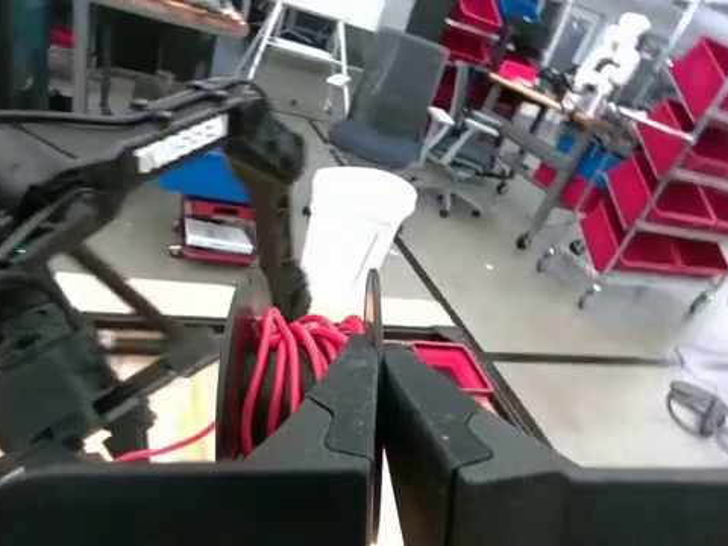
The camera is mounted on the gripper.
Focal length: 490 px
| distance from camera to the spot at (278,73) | 492 centimetres |
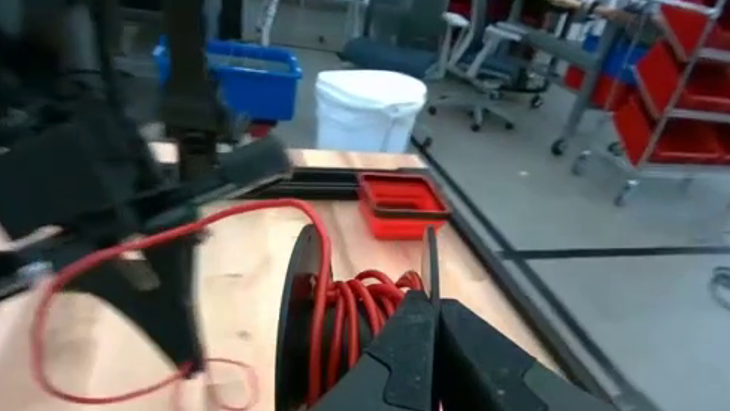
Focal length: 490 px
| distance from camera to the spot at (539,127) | 390 centimetres |
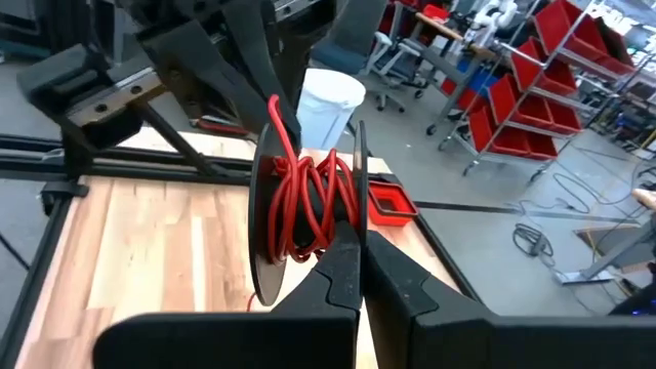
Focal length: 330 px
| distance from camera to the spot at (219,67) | 17 centimetres |
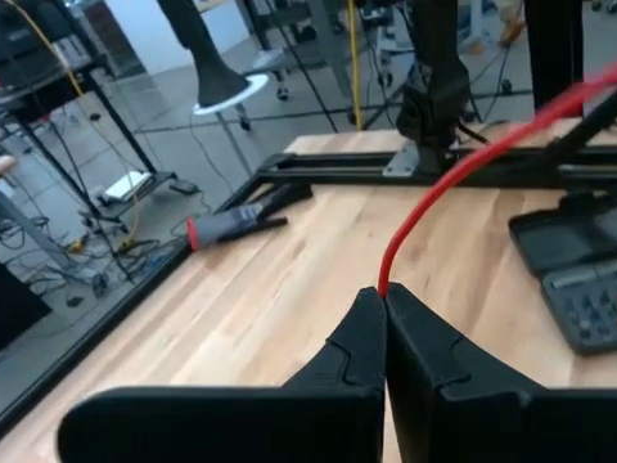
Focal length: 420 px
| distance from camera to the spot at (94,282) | 253 centimetres |
